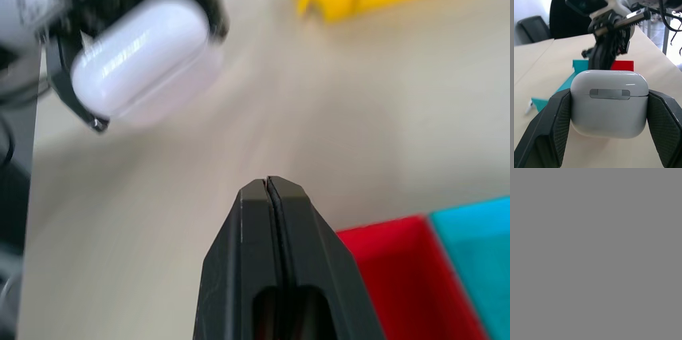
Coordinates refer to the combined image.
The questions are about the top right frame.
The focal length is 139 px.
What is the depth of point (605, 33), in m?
0.182
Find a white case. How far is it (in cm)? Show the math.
Position in the image: (609, 102)
Edges: (572, 102), (647, 105)
Size in the image = √((647 - 572)² + (105 - 102)²) = 75 px
Actual size ≈ 4.9 cm
Distance from the camera = focal length · actual size / size in the image = 139 · 4.9 / 75 = 9.1 cm
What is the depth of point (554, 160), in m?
0.065
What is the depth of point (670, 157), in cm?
6.4
